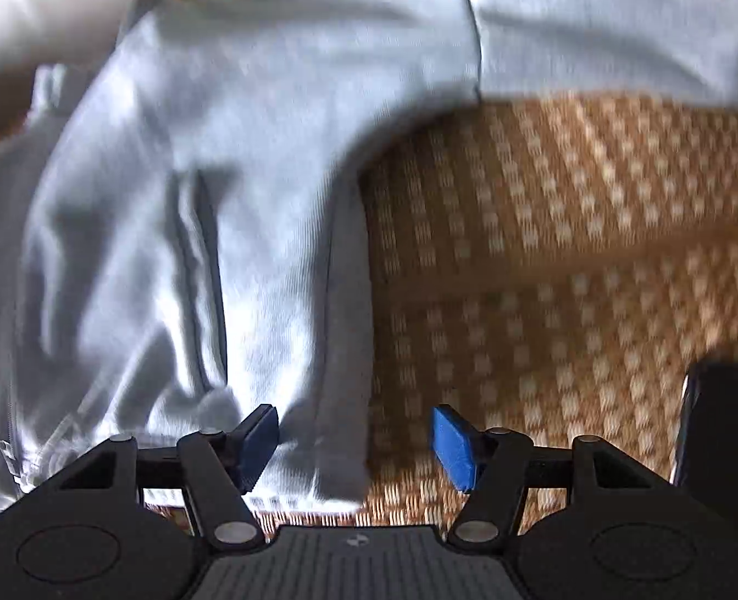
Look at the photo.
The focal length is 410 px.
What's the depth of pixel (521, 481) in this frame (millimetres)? Around 73 mm.
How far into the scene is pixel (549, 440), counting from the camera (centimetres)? Estimated at 14.8 cm.
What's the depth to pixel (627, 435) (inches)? Estimated at 5.4 in.
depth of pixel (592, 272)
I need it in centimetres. The depth is 15.4 cm.
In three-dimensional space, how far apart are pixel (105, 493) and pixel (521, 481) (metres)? The distance is about 0.081 m.
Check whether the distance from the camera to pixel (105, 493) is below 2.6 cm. No.
